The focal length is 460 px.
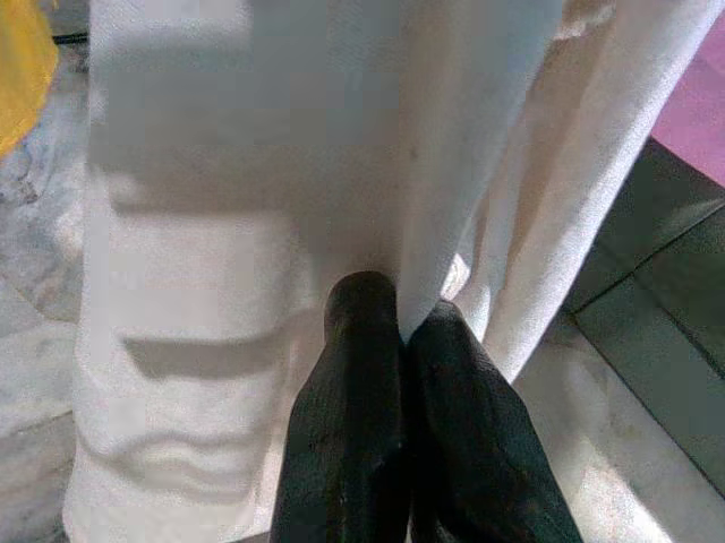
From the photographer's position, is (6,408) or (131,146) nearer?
(131,146)

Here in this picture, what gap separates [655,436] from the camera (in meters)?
0.820

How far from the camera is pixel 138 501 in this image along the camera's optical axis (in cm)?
14.4

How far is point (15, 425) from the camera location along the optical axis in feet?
2.016

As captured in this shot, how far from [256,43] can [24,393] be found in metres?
0.755

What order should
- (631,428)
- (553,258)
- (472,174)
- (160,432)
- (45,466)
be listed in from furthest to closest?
1. (631,428)
2. (45,466)
3. (160,432)
4. (553,258)
5. (472,174)

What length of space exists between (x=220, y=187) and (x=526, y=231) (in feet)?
0.200

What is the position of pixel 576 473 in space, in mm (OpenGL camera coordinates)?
(348, -333, -747)

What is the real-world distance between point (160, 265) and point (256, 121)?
1.53 inches

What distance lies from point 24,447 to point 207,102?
2.382 ft

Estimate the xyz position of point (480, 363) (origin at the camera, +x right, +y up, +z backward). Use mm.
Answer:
(17, -13, -66)

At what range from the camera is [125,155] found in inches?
3.38

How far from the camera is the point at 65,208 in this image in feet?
2.606

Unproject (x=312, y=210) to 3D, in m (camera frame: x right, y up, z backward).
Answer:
(-0.011, 0.012, -0.091)

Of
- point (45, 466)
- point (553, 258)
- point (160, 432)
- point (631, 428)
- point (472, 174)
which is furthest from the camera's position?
point (631, 428)

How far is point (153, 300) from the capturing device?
10.2 centimetres

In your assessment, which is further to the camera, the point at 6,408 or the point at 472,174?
the point at 6,408

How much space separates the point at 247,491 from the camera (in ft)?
0.436

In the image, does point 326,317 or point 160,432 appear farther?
point 160,432

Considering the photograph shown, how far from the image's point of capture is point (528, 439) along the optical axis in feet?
0.207

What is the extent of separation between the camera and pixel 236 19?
0.243ft

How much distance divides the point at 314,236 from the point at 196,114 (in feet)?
0.104

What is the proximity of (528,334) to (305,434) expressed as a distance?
66mm
